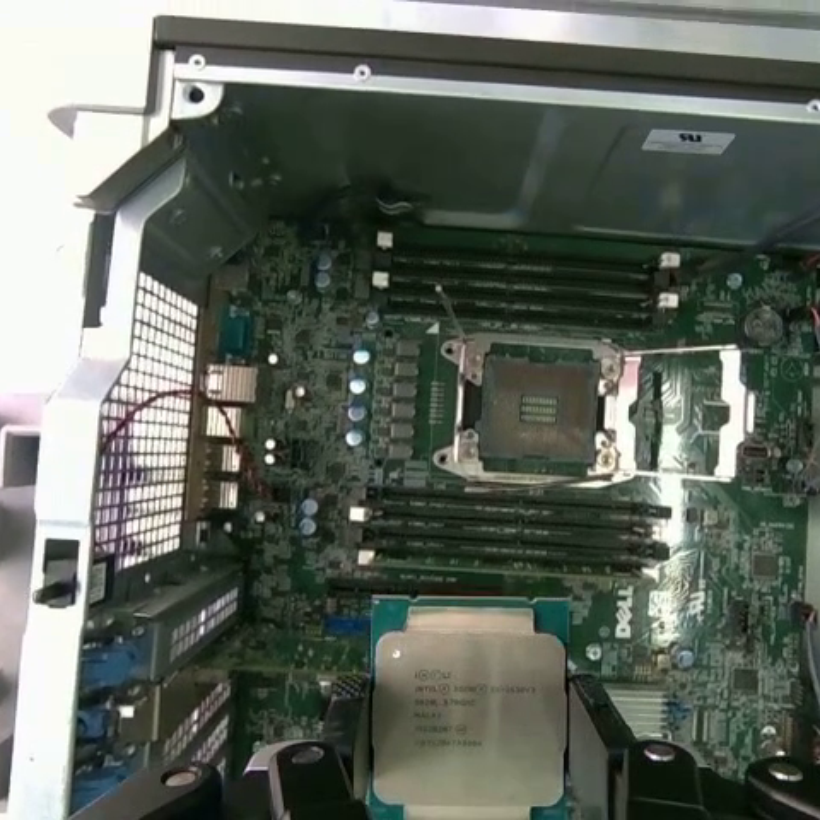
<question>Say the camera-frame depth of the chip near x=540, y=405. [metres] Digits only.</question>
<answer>0.345</answer>
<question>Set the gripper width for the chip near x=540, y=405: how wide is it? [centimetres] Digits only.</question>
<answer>5.8</answer>
